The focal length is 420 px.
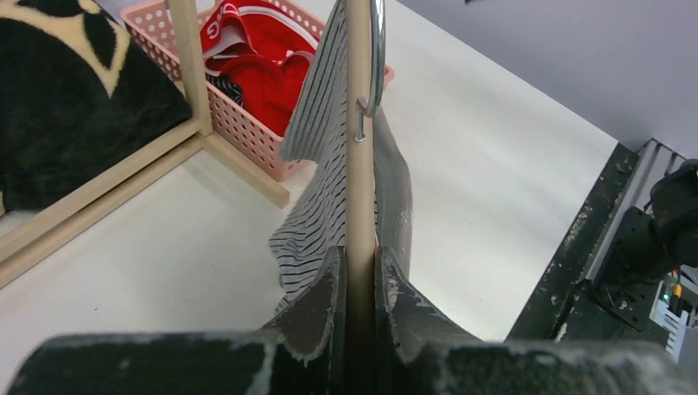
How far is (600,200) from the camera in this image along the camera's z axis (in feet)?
1.976

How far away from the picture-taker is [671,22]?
61.3 centimetres

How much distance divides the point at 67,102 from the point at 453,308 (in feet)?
1.408

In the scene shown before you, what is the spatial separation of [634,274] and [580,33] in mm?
434

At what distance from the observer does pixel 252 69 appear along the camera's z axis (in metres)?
0.505

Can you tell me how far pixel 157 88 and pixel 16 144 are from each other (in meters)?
0.130

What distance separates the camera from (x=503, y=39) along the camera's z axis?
0.797 m

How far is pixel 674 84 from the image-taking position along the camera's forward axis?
25.66 inches

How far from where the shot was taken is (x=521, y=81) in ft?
2.466

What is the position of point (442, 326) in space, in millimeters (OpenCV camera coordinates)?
(18, 25, 78)

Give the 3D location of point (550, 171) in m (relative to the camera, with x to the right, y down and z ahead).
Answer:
(0.306, -0.040, 0.618)

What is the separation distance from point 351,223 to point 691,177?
470 mm

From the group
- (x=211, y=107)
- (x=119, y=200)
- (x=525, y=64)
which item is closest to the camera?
(x=119, y=200)

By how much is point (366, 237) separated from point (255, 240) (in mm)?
344

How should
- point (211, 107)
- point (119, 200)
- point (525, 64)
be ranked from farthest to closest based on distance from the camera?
point (525, 64)
point (211, 107)
point (119, 200)

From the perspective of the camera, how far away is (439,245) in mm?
501

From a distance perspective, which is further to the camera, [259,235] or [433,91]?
[433,91]

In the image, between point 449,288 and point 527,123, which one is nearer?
point 449,288

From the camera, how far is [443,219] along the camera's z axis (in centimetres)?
52.6

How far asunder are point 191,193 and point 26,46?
19.6cm

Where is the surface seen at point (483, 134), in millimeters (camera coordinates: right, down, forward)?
(210, -98, 640)

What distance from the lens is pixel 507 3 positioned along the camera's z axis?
0.757m

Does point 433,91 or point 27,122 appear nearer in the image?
point 27,122
